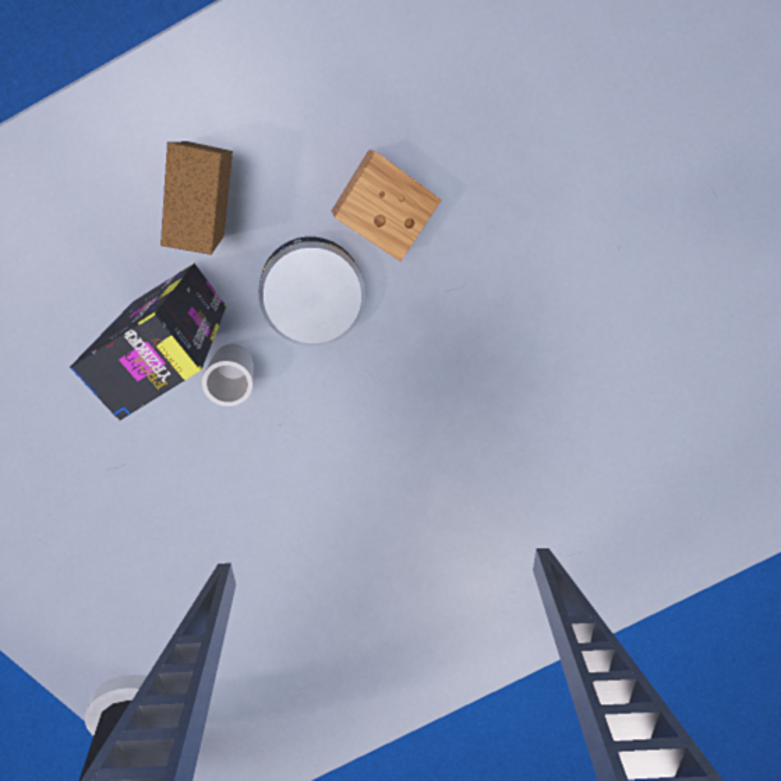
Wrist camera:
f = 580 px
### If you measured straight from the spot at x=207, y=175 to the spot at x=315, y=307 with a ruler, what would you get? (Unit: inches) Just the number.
5.1

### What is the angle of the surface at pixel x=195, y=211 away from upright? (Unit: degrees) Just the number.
90

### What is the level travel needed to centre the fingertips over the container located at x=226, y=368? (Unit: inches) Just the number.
4.4

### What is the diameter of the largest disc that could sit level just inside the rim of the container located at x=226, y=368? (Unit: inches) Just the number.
1.3

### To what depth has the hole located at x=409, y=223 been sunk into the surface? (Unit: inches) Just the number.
0.5

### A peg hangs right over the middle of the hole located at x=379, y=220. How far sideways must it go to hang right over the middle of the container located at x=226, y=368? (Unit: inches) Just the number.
6.9

